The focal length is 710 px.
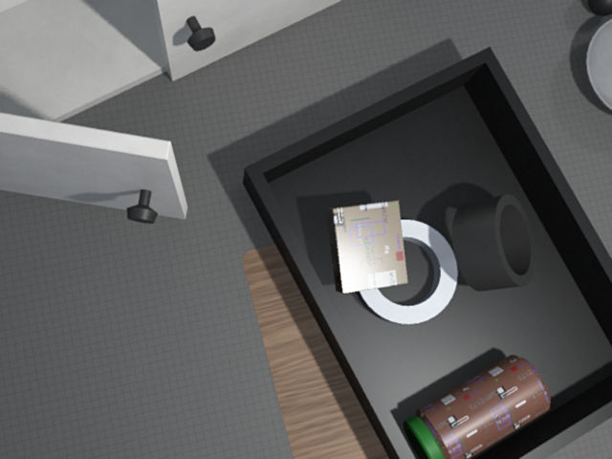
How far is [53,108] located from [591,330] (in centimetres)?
65.0

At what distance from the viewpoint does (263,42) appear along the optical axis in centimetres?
81.9

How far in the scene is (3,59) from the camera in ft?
2.511

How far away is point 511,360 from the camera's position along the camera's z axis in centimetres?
74.7

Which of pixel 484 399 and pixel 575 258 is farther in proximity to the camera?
pixel 575 258

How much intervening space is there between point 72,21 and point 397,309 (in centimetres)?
47.6

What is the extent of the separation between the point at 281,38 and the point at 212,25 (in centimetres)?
13.0

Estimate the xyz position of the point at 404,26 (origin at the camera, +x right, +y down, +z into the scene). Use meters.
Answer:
(0.118, -0.242, 0.842)

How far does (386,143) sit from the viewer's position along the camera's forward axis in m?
0.815

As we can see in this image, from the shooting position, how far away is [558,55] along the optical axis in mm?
860

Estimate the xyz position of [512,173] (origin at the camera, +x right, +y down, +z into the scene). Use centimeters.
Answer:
(24.1, -6.5, 82.7)

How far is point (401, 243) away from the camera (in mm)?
741

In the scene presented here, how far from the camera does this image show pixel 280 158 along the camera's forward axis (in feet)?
2.372

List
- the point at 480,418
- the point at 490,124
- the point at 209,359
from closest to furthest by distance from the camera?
the point at 480,418, the point at 209,359, the point at 490,124

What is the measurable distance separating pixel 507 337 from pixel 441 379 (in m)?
0.090

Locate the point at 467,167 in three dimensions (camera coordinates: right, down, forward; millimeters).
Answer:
(187, -72, 822)

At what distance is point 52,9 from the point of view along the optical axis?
780mm

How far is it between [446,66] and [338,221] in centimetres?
25.6

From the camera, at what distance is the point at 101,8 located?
30.98 inches

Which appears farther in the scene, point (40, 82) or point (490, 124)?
point (490, 124)

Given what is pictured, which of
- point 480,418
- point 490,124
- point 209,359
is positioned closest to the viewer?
point 480,418

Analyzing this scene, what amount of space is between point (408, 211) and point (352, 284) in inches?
5.06

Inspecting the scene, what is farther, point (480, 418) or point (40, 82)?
point (40, 82)
